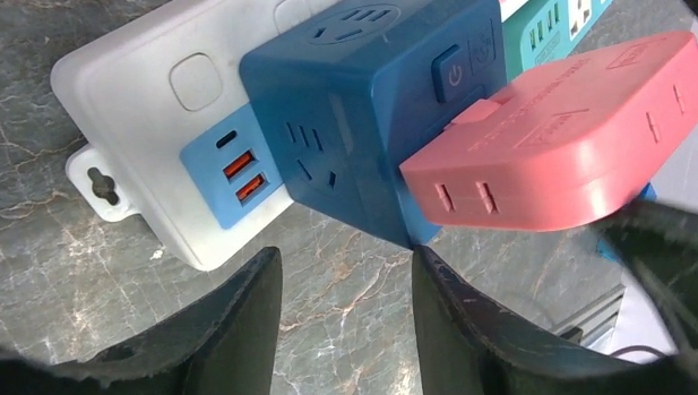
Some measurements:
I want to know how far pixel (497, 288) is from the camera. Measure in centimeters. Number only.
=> 41.6
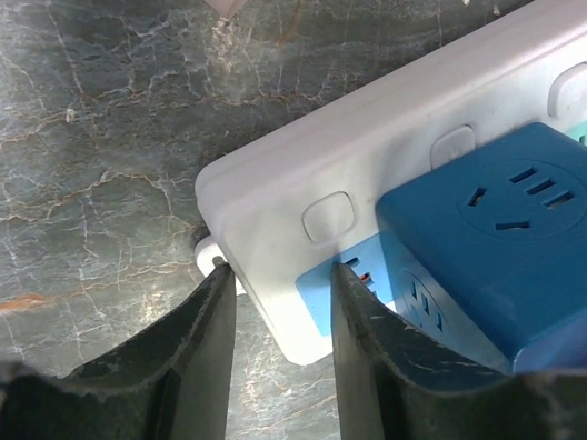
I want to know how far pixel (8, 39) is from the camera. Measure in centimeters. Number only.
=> 11.0
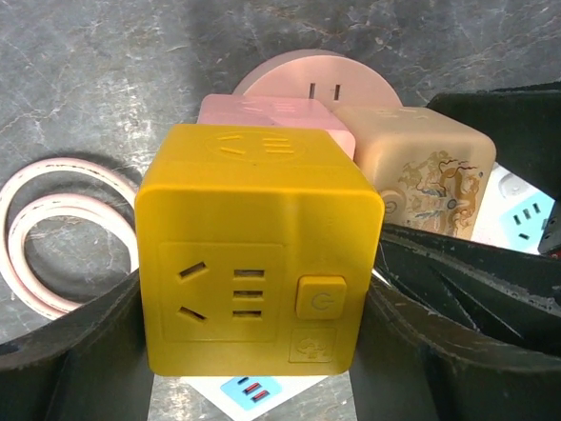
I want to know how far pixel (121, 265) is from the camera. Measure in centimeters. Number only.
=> 26.0
